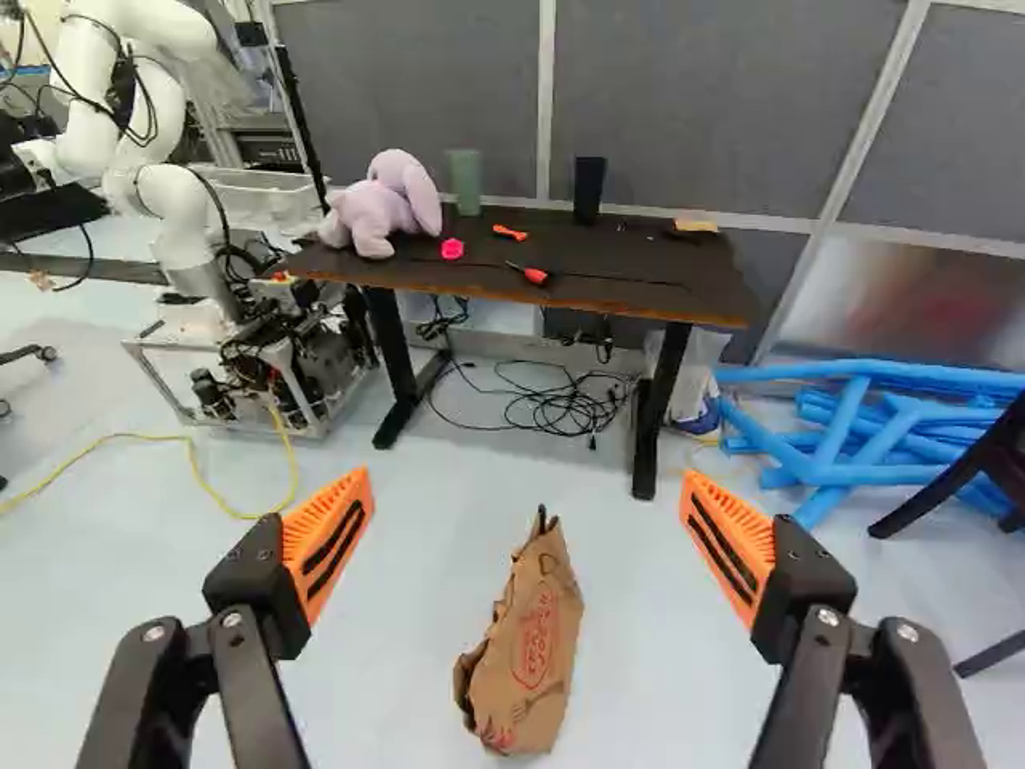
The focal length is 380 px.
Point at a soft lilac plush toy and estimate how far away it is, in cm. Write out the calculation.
Pixel: (396, 199)
Edges: (319, 233), (432, 184)
Size in the image = sqrt((432 - 319)^2 + (233 - 184)^2) = 123 px
True size: about 28.0 cm
Depth = focal length * true size / size in the image = 380 * 28.0 / 123 = 86.5 cm
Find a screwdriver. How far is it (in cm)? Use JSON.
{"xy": [535, 276], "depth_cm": 81.5}
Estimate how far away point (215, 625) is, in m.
0.100
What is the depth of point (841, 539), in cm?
104.7
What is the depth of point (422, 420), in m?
1.386
